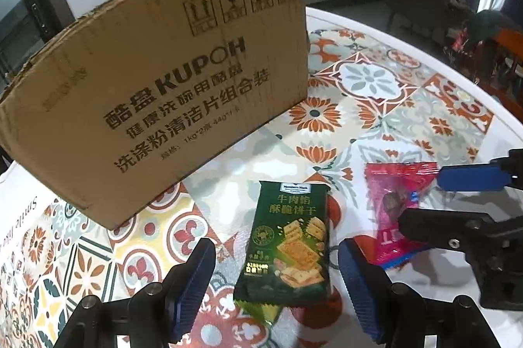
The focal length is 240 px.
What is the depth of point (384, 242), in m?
0.138
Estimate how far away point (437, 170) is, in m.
0.147
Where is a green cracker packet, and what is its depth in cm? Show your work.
Location: (289, 248)
Endpoints: (248, 242), (326, 245)
Apparent size = sqrt((326 - 248)**2 + (245 - 242)**2) = 78 px
Actual size ~ 4.7 cm
Distance from the camera = focal length * actual size / apparent size = 240 * 4.7 / 78 = 14.5 cm
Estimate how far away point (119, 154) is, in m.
0.136
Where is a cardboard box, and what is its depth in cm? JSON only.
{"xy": [155, 96], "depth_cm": 12.9}
